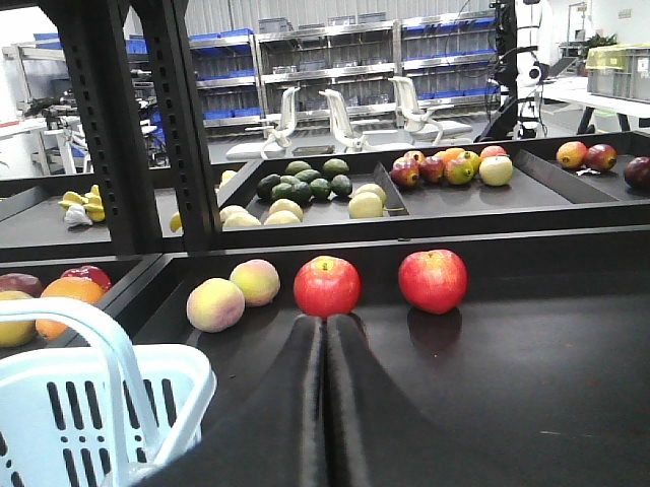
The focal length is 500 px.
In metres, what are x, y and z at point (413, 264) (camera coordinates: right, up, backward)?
(0.133, -0.052, -0.725)

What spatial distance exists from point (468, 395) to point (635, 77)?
210.2cm

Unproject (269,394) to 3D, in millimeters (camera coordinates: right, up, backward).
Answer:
(-8, -27, -82)

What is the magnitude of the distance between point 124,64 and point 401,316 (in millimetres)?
610

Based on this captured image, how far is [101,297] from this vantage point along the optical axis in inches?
29.22

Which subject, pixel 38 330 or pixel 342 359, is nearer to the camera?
pixel 342 359

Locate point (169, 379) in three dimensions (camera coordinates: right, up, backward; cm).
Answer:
(-12.3, -12.3, -40.9)

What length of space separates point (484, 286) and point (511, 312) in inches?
3.55

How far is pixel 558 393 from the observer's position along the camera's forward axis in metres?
0.54

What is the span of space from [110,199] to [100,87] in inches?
7.31

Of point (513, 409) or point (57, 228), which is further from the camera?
point (57, 228)

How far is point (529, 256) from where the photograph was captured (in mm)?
807

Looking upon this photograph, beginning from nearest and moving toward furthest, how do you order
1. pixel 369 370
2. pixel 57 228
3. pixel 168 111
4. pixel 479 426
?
pixel 369 370, pixel 479 426, pixel 168 111, pixel 57 228

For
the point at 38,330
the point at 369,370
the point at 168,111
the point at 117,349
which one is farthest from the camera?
the point at 168,111

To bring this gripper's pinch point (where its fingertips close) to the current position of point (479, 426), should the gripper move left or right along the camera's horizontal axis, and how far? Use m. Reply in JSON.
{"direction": "right", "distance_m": 0.157}

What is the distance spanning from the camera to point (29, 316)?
10.56 inches

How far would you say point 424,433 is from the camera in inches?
2.80

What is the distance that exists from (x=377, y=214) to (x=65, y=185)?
116.8cm

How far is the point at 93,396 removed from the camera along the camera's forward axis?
42.0 cm

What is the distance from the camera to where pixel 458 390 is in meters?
0.56

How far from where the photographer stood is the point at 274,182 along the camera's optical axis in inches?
54.52

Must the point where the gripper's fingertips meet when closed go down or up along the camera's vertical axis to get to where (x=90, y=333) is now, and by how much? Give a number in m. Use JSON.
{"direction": "down", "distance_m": 0.025}

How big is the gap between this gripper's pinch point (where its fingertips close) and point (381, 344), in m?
0.57

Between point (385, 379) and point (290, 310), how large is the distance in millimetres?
707

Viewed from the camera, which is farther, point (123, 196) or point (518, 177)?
point (518, 177)

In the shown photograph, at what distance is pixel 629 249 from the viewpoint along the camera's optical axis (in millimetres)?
788

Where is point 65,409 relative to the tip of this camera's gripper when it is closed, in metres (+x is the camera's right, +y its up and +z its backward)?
(-0.213, -0.121, -0.304)
